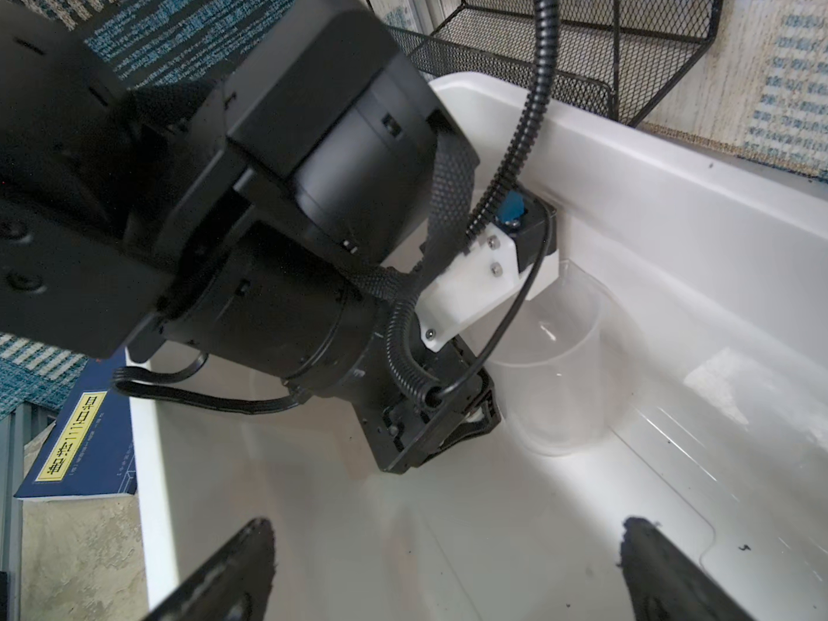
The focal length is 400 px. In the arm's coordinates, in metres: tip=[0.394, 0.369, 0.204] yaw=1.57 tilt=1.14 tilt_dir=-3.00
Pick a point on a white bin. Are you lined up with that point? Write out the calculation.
White bin: at (810, 342)
Where the gripper would land if lowered vertically: (534, 602)
Offset right in the image ≈ 0.129 m
Offset up in the image ≈ 0.067 m
Image right, in the arm's axes = (cos(yaw), sin(yaw)) = (cos(1.57), sin(1.57)) = (0.001, 1.000)
Image up, in the arm's axes = (-sin(yaw), cos(yaw)) = (-1.000, 0.001)
Move = offset right · image right + offset up · image up = 0.129 · (0.001, 1.000) + 0.067 · (-1.000, 0.001) = (-0.067, 0.129) m
New position = tip + move = (0.394, 0.369) + (-0.067, 0.129) = (0.327, 0.498) m
Distance to move = √((-0.067)² + 0.129²) = 0.145 m
Lined up (within 0.02 m)? 0.145 ≥ 0.02, so no
